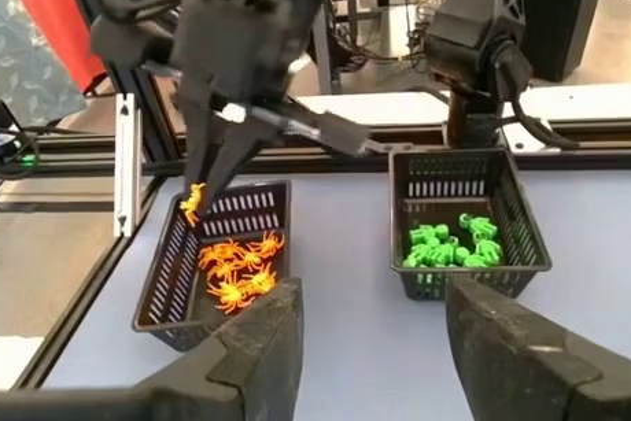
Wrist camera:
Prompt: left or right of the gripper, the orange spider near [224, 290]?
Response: Left

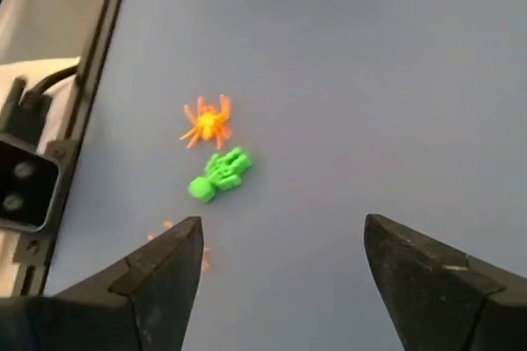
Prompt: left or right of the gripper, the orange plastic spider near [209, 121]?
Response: Left

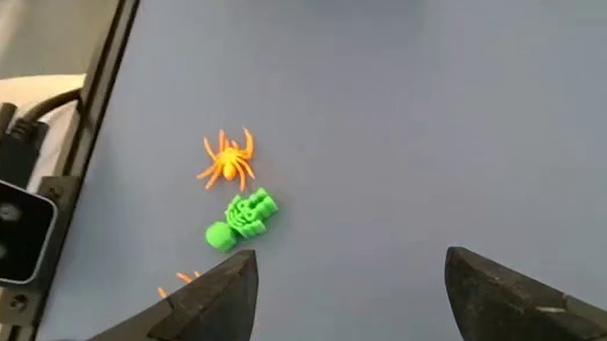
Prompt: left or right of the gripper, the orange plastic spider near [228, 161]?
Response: Left

